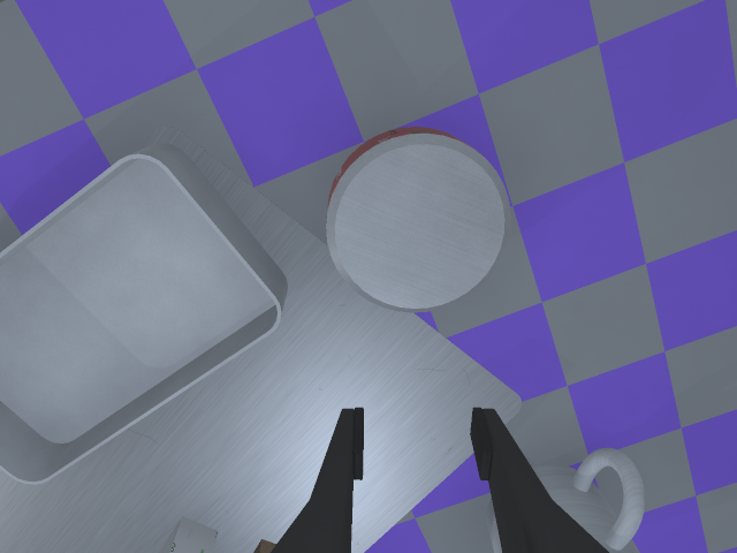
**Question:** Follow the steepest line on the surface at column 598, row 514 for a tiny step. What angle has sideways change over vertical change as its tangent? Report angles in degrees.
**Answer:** 2 degrees

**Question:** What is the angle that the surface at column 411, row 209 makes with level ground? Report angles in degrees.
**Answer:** 0 degrees

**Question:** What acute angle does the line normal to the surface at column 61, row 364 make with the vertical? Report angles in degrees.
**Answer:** 0 degrees

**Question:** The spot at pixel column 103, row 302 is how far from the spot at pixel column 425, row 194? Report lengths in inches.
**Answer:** 7.0 in

